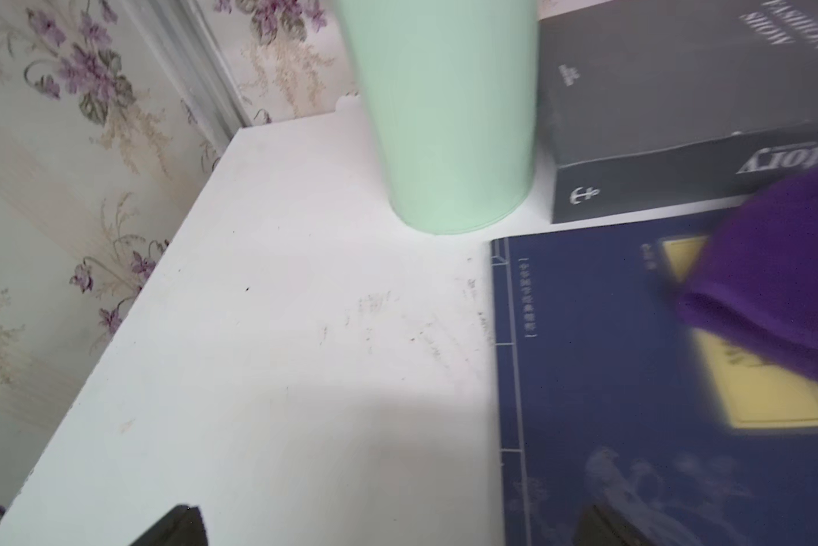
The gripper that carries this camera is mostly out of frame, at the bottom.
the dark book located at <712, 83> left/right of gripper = right
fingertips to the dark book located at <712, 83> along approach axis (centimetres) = 18.2
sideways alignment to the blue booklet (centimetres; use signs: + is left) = -13.2
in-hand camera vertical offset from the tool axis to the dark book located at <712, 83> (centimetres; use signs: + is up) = 9.2
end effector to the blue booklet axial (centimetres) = 2.7
